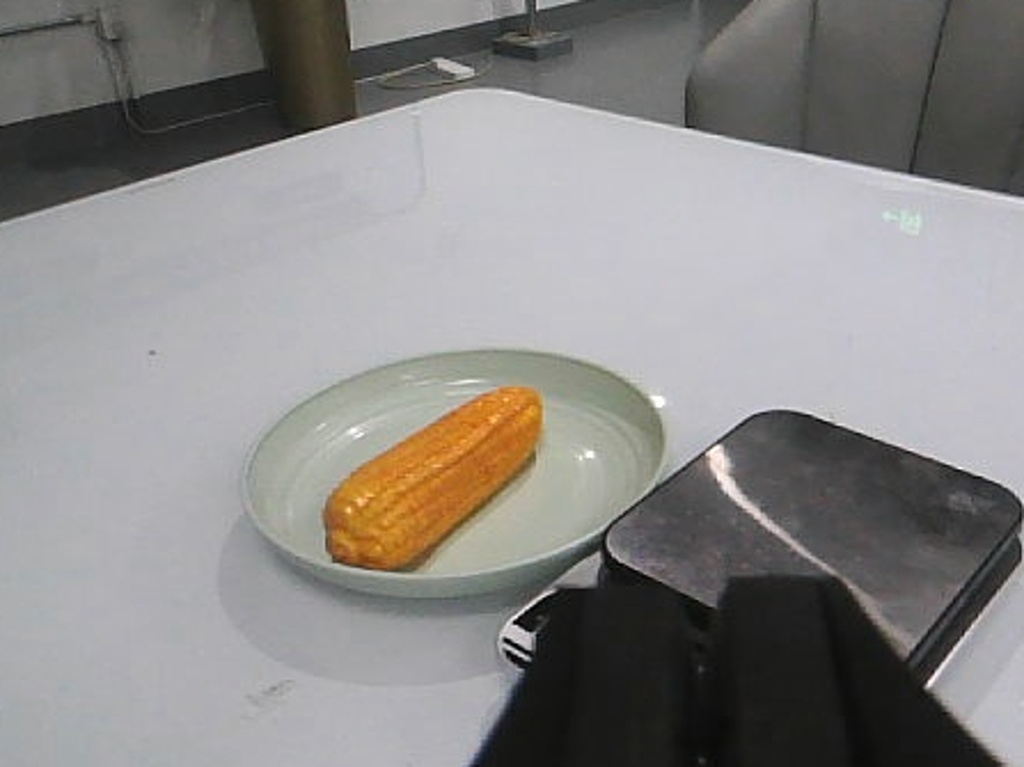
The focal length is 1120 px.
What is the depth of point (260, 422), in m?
0.612
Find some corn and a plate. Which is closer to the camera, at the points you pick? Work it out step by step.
Corn: at (402, 500), depth: about 47.7 cm
Plate: at (601, 445), depth: about 57.3 cm
Comparison: 47.7 < 57.3
Closer to the camera: corn
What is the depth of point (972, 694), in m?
0.430
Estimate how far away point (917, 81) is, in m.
1.234
